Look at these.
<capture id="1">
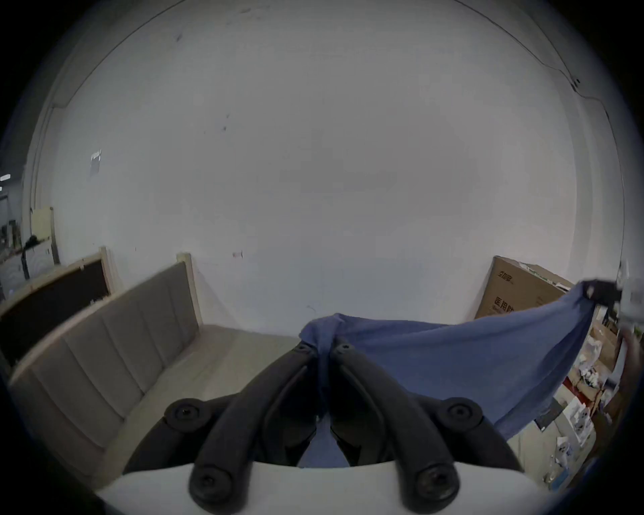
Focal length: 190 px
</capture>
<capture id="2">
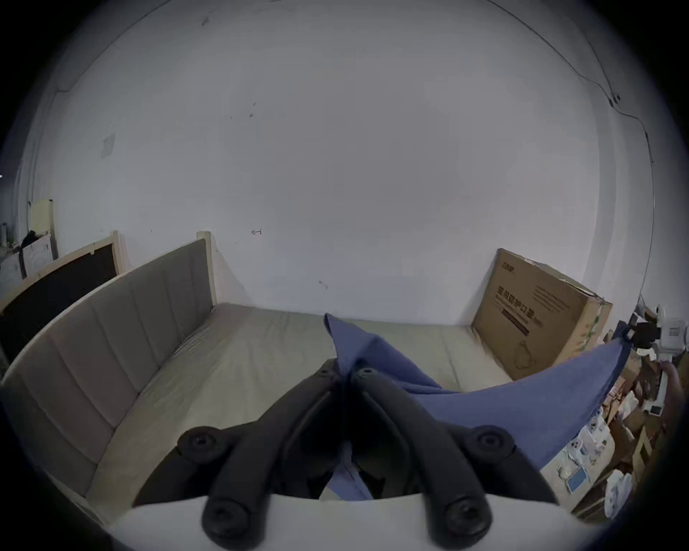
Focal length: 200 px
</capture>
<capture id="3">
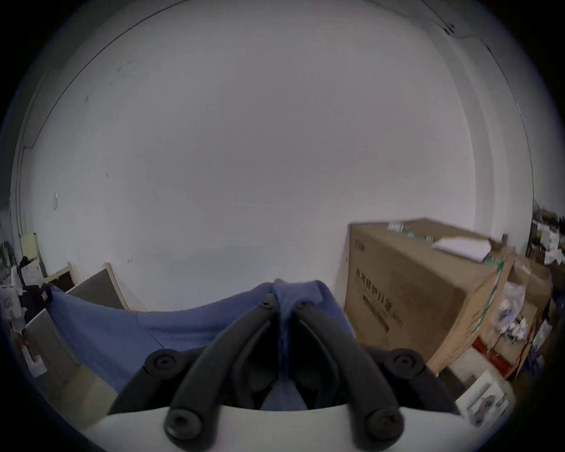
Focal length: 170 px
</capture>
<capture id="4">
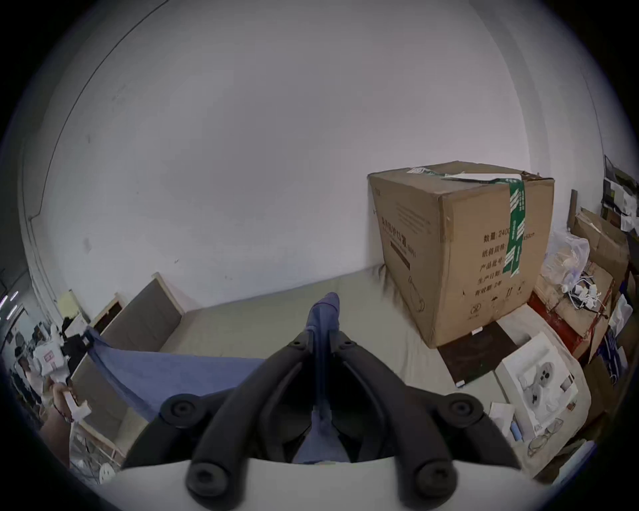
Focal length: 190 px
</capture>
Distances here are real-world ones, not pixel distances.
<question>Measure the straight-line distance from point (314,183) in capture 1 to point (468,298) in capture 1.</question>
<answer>95.0 centimetres</answer>
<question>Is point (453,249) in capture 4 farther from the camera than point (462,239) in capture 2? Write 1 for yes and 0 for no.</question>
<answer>0</answer>
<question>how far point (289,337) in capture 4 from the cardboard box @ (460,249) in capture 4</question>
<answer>70.8 centimetres</answer>
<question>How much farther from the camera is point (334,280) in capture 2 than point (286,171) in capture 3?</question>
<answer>28.2 centimetres</answer>
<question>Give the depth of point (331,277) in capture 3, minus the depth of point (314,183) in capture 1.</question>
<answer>13.1 centimetres</answer>
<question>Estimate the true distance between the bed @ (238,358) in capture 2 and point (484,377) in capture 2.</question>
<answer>101.2 centimetres</answer>
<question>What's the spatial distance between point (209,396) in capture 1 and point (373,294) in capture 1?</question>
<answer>76.0 centimetres</answer>
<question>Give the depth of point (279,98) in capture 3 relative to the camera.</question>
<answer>61.1 centimetres</answer>
